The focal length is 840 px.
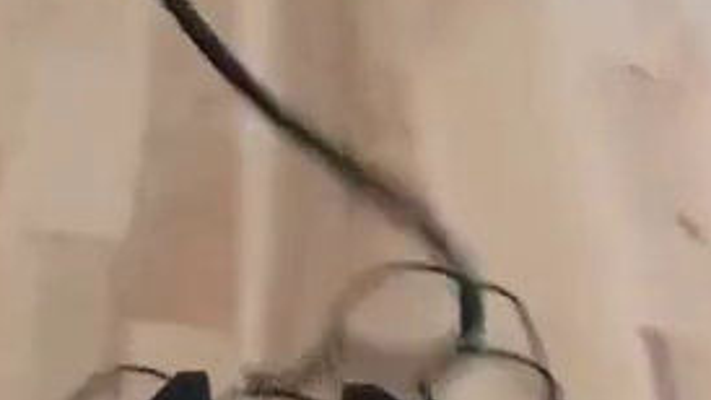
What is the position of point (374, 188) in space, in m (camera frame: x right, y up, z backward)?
(0.007, 0.005, -0.384)

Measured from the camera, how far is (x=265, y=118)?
1.265 ft

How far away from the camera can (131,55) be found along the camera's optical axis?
38.0 centimetres

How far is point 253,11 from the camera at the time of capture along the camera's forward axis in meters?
0.42

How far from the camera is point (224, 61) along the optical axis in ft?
1.30

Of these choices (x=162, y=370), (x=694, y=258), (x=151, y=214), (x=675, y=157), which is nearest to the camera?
(x=162, y=370)

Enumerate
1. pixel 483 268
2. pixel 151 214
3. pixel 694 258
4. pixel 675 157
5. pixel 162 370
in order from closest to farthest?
1. pixel 162 370
2. pixel 151 214
3. pixel 483 268
4. pixel 694 258
5. pixel 675 157

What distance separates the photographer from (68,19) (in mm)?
380

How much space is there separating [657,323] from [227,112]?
21.1cm

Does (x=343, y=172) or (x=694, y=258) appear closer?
(x=343, y=172)

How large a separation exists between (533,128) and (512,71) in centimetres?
3.6

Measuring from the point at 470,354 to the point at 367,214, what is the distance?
0.07 meters

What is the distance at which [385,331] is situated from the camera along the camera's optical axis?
0.35 meters

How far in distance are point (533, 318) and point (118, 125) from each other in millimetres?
196

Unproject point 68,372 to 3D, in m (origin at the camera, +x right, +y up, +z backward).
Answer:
(-0.105, -0.063, -0.292)

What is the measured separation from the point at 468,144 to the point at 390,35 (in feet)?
0.23

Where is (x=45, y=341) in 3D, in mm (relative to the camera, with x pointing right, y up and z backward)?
(-115, -52, -296)

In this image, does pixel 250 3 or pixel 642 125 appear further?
pixel 642 125

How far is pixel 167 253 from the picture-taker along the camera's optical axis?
33.2cm

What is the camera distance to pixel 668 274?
1.348 feet

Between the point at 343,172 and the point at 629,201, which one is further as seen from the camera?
the point at 629,201

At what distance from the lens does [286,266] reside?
347 mm

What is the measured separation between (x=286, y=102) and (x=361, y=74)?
4.5 cm
